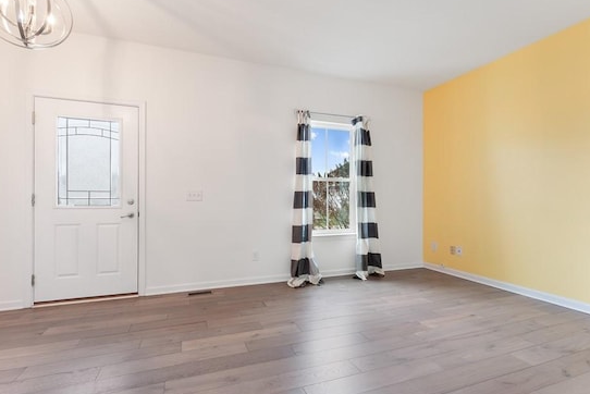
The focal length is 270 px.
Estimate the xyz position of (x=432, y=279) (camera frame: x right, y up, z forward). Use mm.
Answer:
(1869, -1122, 3770)

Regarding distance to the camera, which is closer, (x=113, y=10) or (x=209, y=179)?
(x=113, y=10)

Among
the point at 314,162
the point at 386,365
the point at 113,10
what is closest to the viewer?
the point at 386,365

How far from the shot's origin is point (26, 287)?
262 centimetres

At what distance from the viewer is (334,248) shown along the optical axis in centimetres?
391

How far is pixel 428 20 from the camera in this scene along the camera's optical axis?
266 cm

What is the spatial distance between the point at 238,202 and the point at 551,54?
12.3 ft

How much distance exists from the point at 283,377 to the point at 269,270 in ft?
6.27

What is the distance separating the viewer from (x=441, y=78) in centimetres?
399

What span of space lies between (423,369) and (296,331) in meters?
0.94

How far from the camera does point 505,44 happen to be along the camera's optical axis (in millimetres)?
3108

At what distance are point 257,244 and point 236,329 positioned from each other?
1.32 metres

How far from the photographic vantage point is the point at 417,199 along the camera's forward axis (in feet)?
14.5

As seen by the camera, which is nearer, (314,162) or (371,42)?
(371,42)

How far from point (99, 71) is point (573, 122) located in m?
4.86

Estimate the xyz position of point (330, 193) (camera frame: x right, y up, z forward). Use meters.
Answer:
(0.51, 0.05, 4.03)

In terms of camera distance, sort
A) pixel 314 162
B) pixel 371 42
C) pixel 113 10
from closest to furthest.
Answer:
pixel 113 10
pixel 371 42
pixel 314 162

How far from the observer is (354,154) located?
403cm

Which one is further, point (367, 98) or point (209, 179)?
point (367, 98)

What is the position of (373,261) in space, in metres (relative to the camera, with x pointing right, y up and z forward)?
(1.11, -0.92, 3.90)

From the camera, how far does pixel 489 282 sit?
349 cm

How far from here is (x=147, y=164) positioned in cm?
303

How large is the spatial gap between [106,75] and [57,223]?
1638mm
